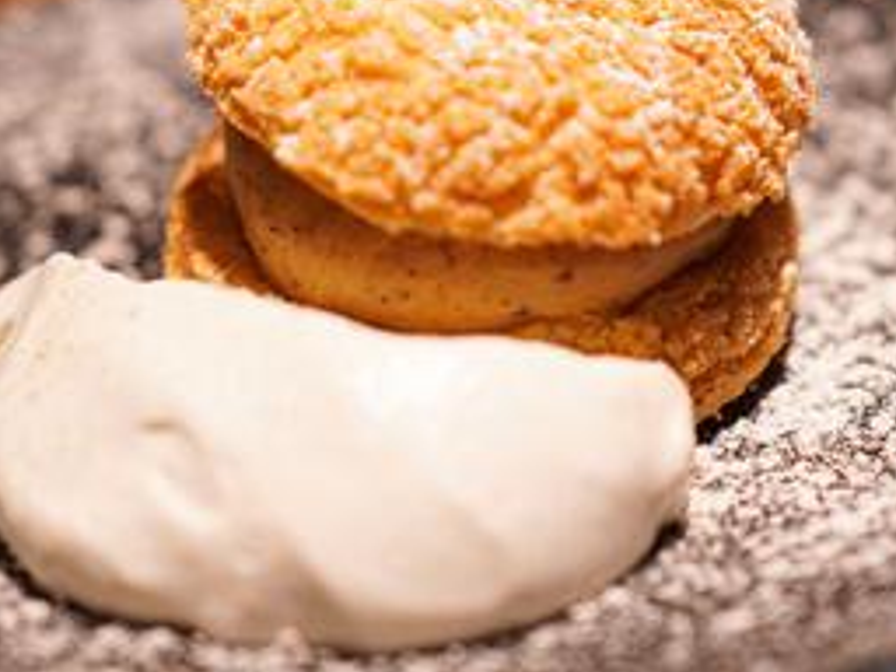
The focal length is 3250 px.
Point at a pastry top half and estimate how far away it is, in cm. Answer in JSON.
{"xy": [509, 50], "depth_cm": 32.8}
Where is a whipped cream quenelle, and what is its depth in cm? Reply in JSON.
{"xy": [309, 460], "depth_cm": 30.5}
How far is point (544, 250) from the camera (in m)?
0.32
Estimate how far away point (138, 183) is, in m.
0.39
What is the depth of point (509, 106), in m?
0.32
